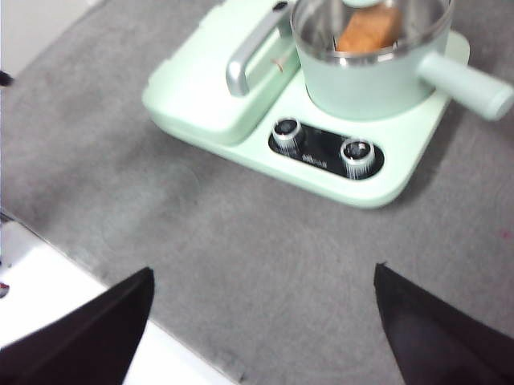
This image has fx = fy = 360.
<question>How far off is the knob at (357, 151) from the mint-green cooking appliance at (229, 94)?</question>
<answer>0.172 meters</answer>
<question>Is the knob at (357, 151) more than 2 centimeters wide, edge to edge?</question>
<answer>yes</answer>
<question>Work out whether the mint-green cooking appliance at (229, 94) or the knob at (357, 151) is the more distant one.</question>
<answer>the mint-green cooking appliance</answer>
